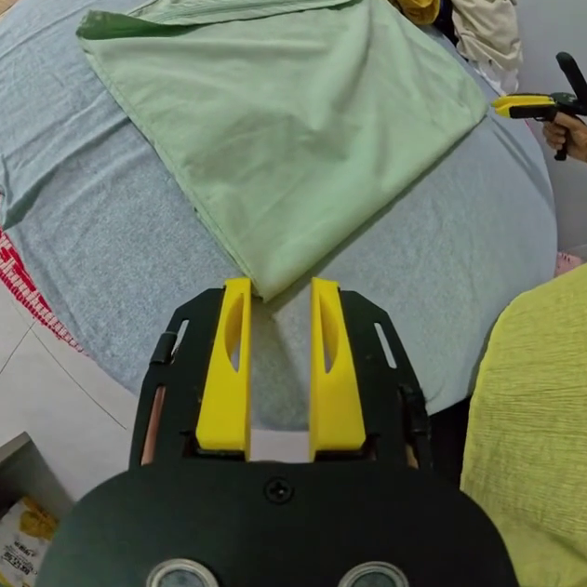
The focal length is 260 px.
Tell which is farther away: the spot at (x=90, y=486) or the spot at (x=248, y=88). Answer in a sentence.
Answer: Comparing how far the spot at (x=90, y=486) and the spot at (x=248, y=88) are from the camera, the farther is the spot at (x=90, y=486).
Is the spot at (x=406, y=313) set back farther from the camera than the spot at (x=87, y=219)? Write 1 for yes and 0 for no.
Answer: 1
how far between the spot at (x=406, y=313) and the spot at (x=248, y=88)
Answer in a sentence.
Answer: The distance of the spot at (x=406, y=313) from the spot at (x=248, y=88) is about 0.262 meters.
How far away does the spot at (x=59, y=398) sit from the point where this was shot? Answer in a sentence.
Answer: The estimated depth of the spot at (x=59, y=398) from the camera is 0.720 meters.
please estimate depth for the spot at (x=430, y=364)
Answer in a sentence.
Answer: From the viewpoint of this photo, the spot at (x=430, y=364) is 0.236 meters away.
